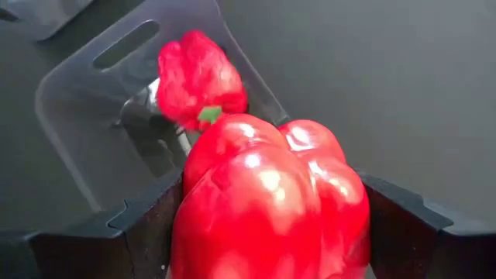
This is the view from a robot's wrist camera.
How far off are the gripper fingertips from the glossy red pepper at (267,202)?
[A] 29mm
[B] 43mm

B

